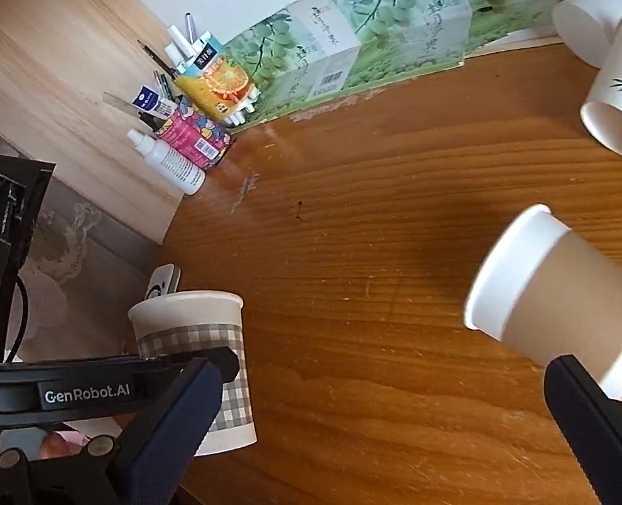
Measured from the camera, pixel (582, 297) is 125 millimeters away.
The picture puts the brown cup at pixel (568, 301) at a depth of 128 millimeters.
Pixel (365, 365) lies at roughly 245 millimeters from the camera.
